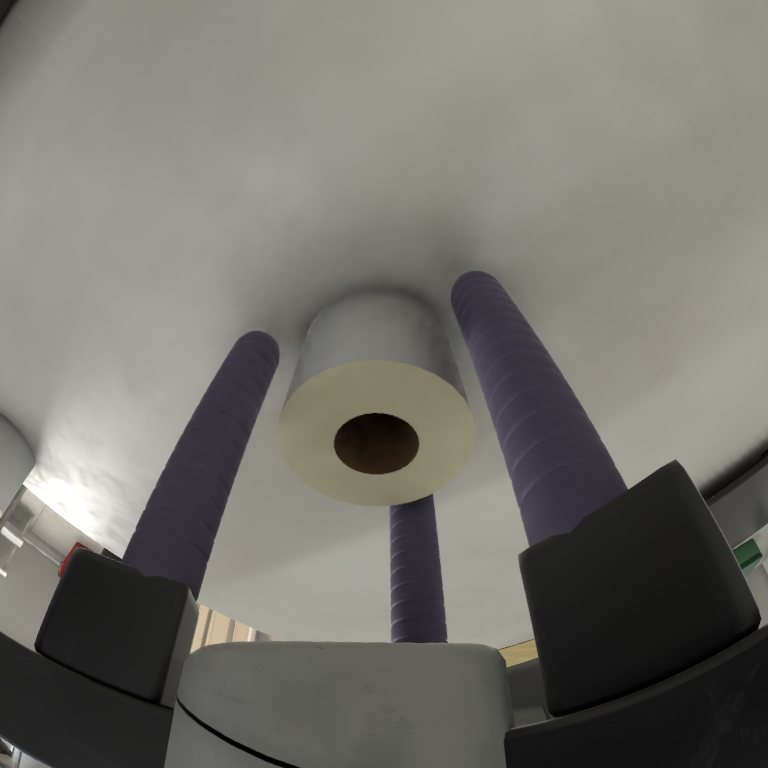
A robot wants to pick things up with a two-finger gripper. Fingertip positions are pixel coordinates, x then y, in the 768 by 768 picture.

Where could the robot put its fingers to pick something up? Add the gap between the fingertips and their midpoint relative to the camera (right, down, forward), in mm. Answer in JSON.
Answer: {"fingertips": [[267, 386], [488, 385]], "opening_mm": 80, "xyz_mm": [-2, 1, 135]}

